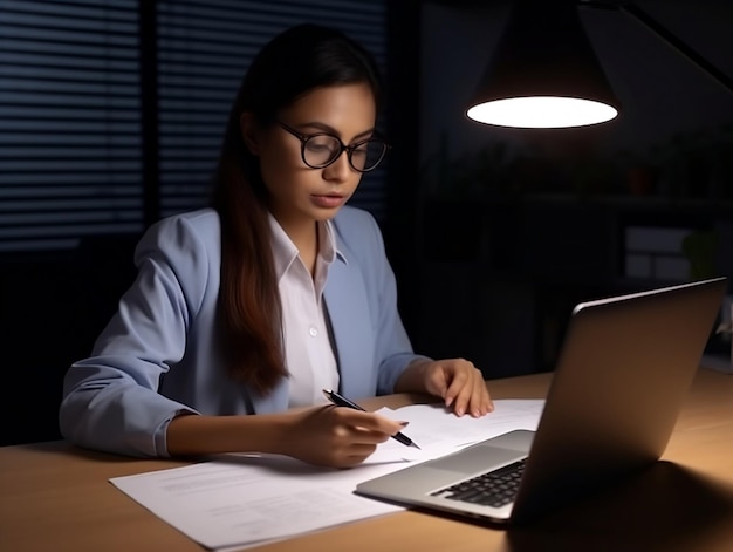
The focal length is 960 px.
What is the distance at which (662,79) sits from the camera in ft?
9.39

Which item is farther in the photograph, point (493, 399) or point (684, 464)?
point (493, 399)

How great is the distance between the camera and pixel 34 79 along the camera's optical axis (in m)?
3.01

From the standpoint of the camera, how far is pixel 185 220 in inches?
58.4

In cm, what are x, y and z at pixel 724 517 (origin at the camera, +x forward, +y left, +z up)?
(97, -36, -24)

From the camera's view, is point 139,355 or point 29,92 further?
point 29,92

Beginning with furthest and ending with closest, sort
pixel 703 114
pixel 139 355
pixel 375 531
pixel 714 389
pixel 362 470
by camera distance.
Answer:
1. pixel 703 114
2. pixel 714 389
3. pixel 139 355
4. pixel 362 470
5. pixel 375 531

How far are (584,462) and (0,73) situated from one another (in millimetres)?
2551

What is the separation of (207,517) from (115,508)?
11 centimetres

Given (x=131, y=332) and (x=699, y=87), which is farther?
(x=699, y=87)

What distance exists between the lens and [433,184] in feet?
12.2

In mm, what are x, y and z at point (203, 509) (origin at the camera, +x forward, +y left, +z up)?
(947, 160, -229)

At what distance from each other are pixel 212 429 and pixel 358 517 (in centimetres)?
27

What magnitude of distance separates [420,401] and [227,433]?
16.9 inches

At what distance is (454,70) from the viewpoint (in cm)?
366

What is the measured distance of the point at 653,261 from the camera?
2.88 meters

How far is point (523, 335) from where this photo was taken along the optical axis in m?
3.39

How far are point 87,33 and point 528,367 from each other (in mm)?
1855

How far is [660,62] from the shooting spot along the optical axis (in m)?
2.87

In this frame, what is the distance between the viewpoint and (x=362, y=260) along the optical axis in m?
1.74

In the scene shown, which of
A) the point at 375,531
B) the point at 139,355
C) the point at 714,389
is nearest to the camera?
the point at 375,531

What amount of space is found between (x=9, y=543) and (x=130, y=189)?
2.51 metres

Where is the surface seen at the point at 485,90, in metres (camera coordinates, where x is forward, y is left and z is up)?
(1.31, -0.16, 0.25)
